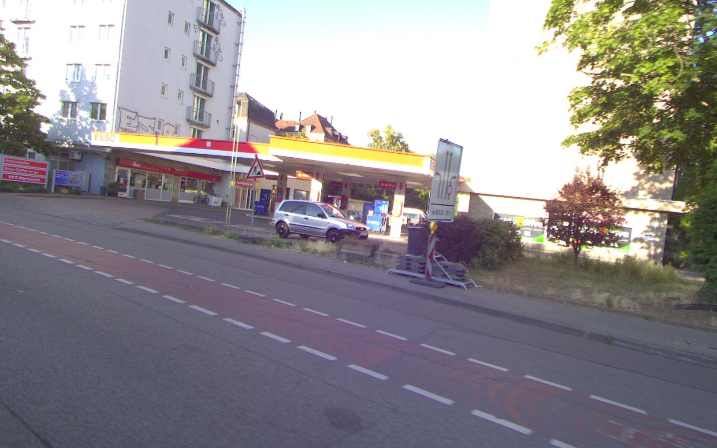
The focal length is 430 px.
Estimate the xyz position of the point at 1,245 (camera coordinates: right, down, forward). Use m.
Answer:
(-7.32, 0.42, 9.40)

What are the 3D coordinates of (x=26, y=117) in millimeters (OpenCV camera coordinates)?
(-21254, -6552, 29293)

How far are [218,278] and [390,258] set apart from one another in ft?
17.2

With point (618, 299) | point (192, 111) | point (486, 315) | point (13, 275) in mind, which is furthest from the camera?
point (192, 111)

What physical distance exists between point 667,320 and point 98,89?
37.3 metres

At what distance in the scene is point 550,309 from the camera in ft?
30.0

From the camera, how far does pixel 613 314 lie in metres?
9.08

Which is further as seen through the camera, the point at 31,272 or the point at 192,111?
the point at 192,111

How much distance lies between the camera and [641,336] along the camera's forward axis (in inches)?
299

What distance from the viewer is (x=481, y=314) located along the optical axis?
8.64 meters

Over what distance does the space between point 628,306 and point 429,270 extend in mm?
4540

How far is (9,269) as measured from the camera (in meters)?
7.26

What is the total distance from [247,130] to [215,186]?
3511cm

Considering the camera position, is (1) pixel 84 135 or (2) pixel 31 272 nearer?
(2) pixel 31 272

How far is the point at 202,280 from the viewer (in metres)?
8.28

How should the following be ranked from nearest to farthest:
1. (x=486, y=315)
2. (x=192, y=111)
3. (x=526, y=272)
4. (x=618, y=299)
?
1. (x=486, y=315)
2. (x=618, y=299)
3. (x=526, y=272)
4. (x=192, y=111)

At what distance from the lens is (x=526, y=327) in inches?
315

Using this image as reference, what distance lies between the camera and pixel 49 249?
981 centimetres

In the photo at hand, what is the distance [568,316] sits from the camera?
8.56 meters

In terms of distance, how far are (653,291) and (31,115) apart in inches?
1385

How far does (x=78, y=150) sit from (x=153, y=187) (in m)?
5.47

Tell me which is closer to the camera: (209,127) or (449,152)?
(449,152)

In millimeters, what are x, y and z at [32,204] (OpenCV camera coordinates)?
(-15756, -899, 22135)
